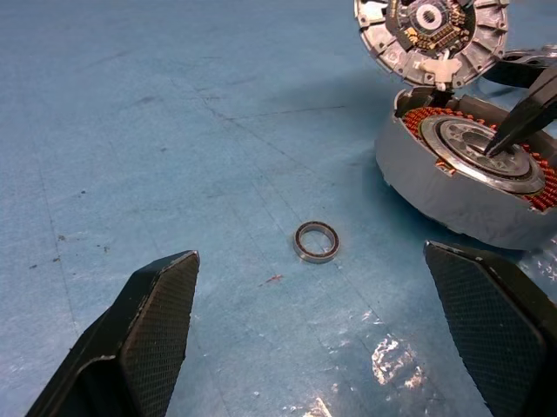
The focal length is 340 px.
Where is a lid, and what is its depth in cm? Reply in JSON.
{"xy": [439, 43], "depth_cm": 18.8}
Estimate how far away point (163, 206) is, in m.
0.160
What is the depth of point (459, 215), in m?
0.139
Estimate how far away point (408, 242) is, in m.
0.159
